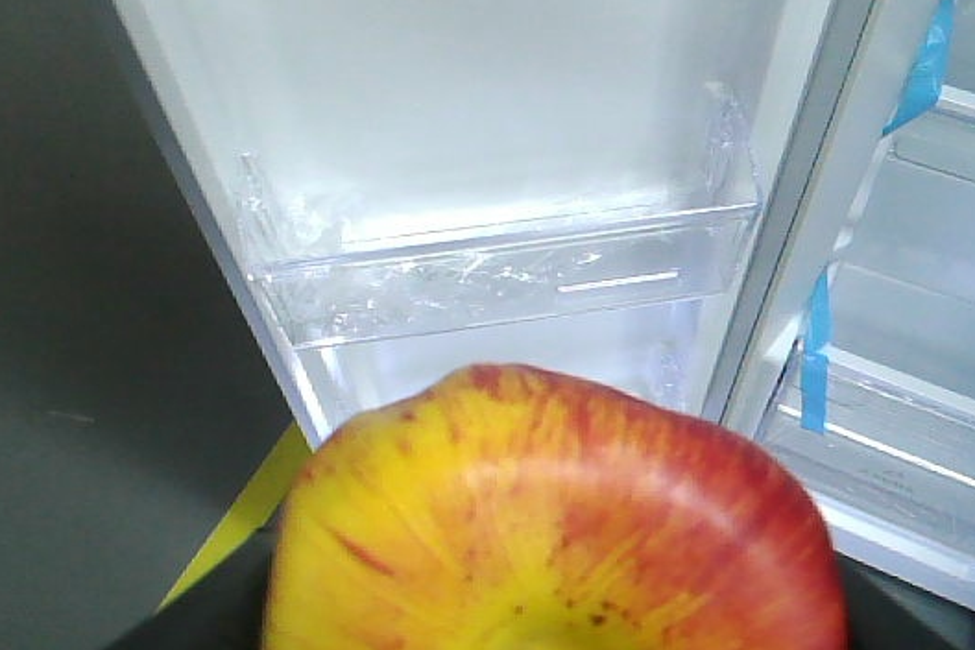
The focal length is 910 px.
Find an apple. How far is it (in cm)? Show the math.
Pixel: (556, 619)
Edge pixels: (268, 603), (842, 603)
Size in pixels = 842 - 268 = 574 px
Real size ~ 6.0 cm
Depth = focal length * real size / size in pixels = 910 * 6.0 / 574 = 9.5 cm
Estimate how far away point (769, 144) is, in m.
0.523
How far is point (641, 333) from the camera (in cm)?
72.9
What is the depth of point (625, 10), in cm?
47.0
